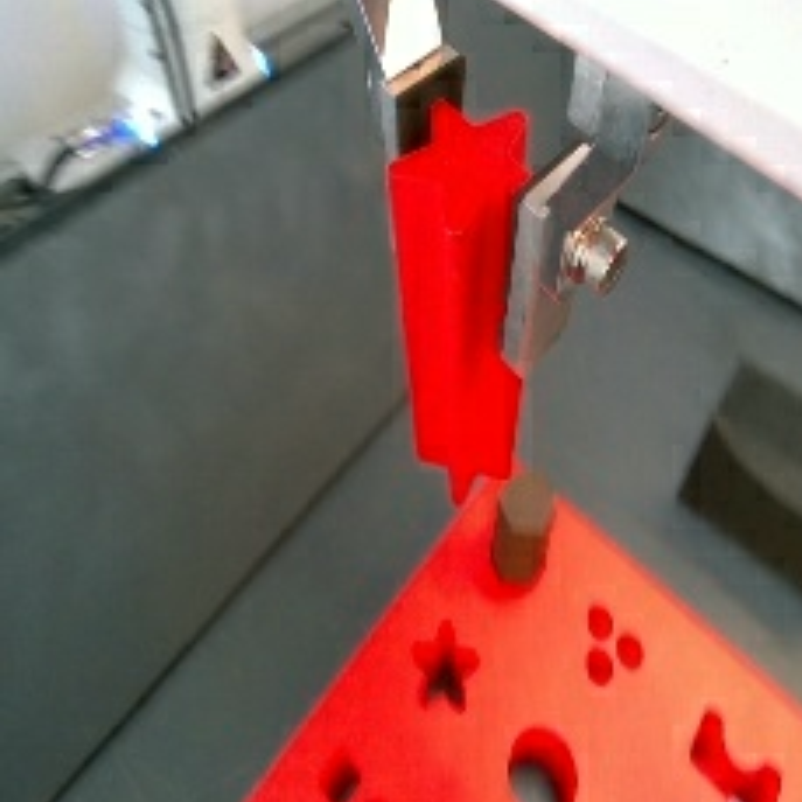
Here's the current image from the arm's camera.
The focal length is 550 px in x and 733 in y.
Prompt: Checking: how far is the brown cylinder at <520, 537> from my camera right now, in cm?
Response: 30.1 cm

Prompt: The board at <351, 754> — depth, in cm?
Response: 28.9 cm

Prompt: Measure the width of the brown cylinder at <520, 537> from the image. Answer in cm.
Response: 2.9 cm

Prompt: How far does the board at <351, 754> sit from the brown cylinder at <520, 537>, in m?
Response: 0.124 m

